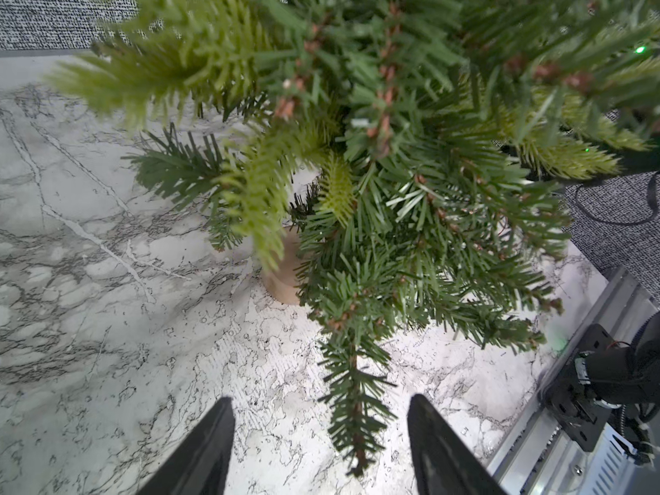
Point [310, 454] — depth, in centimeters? 25.6 centimeters
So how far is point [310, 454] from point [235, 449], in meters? 0.070 meters
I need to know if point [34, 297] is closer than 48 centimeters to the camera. yes
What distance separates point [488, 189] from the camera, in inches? 5.0 inches
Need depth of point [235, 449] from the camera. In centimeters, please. 23.8 centimeters
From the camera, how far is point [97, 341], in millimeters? 239 millimeters
